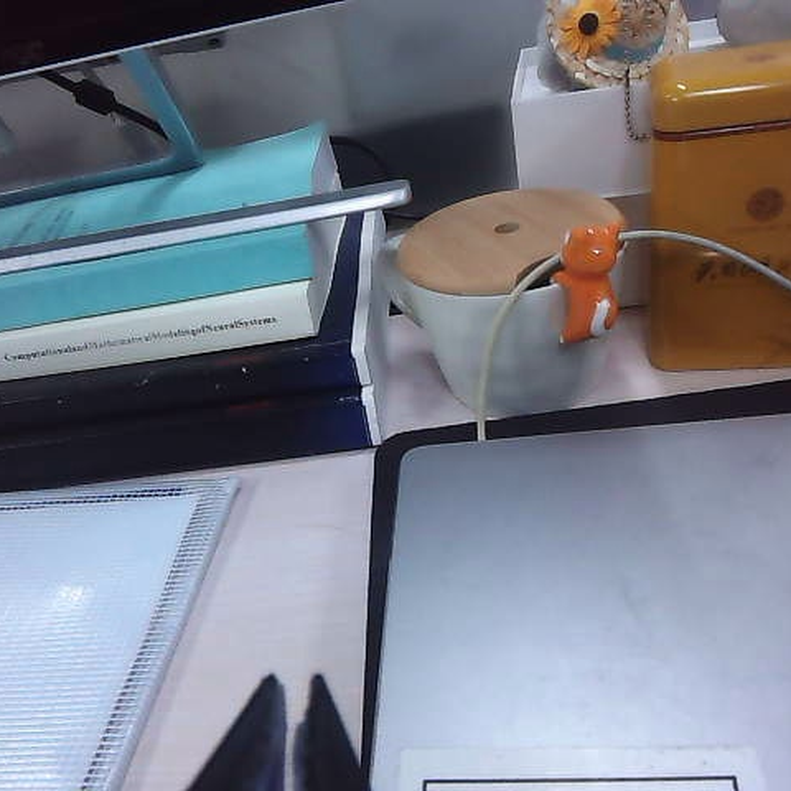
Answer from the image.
<question>Align with the yellow tin at column 757, row 198: left or right?</question>
<answer>Right.</answer>
<question>Approach-axis distance from fingertips to the bag at column 0, row 645, please. Give it in cm.</question>
<answer>13.6 cm.</answer>
<question>need to line the fingers up with the lidded mug at column 496, row 295, which way, left or right?</question>
<answer>Right.</answer>
<question>Measure the sideways offset of the bag at column 0, row 645 from the jaws. Give it in cm.</question>
<answer>Left by 14.0 cm.</answer>
<question>Relative to the hand, does the laptop at column 641, row 595 fall on the left or right?</question>
<answer>Right.</answer>
<question>Measured only along the gripper's pointing direction, how far away from the fingertips is the laptop at column 641, row 595 (cm)?</question>
<answer>10.6 cm.</answer>
<question>How far does the TCP still need to travel forward to reach the level of the lidded mug at column 496, row 295 (cm)?</question>
<answer>23.0 cm.</answer>
